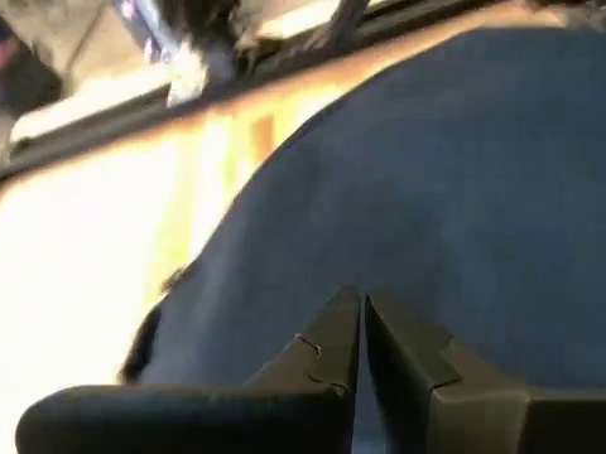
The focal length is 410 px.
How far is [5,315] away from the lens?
1.381 feet

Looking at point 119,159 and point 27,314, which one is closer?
point 27,314

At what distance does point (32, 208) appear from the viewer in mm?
546

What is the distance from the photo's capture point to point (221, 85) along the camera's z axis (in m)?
0.529

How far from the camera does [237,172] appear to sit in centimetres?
44.0

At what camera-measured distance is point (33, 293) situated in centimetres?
42.9

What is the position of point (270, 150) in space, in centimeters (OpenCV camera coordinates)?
(-3.4, -8.2, 44.3)

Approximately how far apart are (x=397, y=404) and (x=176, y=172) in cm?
45.0

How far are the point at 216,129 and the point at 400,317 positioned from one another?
1.534ft

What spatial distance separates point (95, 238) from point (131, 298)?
11.7cm

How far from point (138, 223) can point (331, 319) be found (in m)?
0.407

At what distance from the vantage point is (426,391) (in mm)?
61

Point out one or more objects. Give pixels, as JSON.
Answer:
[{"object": "fabric", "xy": [525, 189]}]

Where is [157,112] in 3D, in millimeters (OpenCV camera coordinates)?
(-193, -152, 556)

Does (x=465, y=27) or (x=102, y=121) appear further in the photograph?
(x=102, y=121)

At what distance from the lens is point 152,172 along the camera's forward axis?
1.649ft

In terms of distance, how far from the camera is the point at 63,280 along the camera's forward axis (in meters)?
0.426

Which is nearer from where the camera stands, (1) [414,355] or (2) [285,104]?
(1) [414,355]
